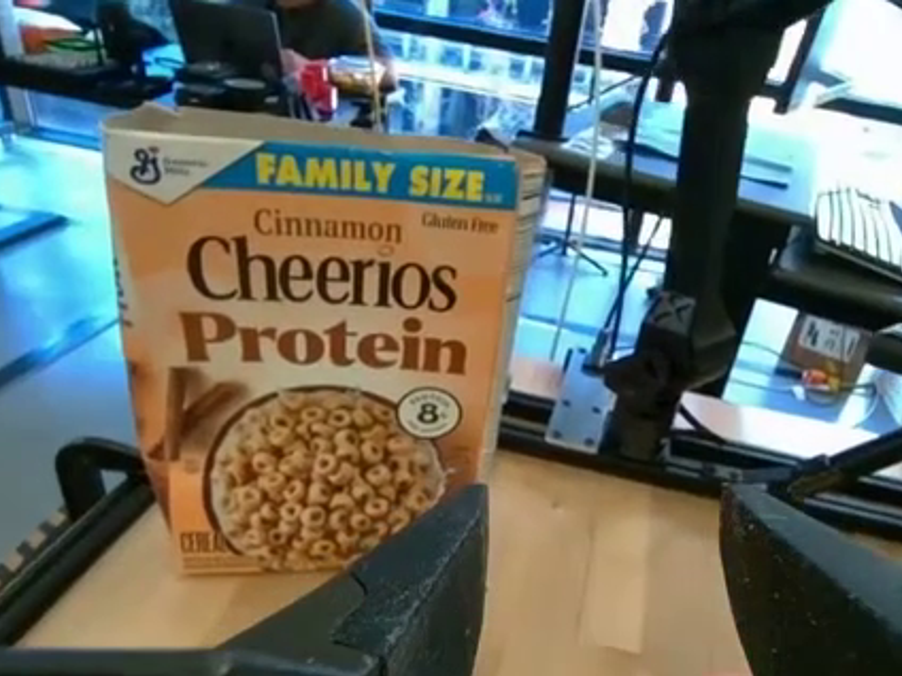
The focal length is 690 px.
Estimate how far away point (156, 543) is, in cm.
49.1
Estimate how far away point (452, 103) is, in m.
3.154
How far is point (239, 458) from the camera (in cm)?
44.3
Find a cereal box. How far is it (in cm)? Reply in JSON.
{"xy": [326, 243], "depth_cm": 37.0}
